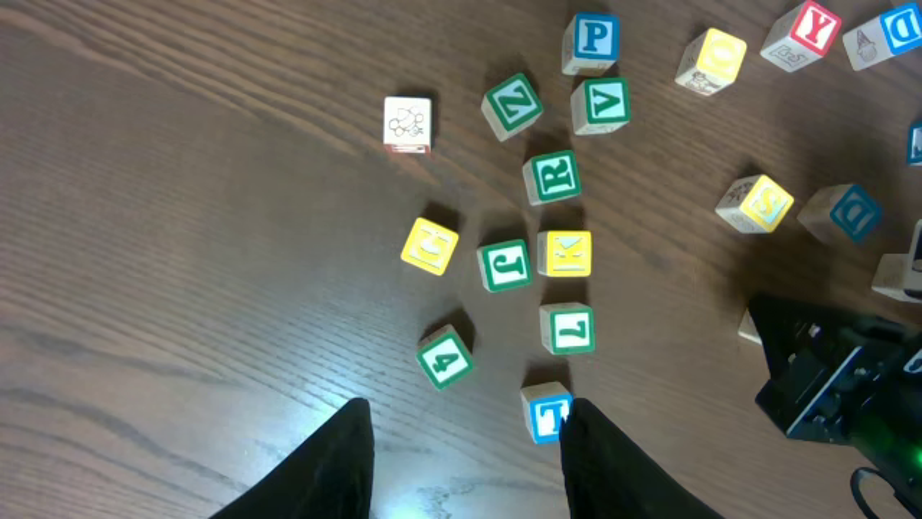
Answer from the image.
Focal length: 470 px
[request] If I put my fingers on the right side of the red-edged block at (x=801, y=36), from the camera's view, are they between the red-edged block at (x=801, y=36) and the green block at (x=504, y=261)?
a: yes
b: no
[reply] b
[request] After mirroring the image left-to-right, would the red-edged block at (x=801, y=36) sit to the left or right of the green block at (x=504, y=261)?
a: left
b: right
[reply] a
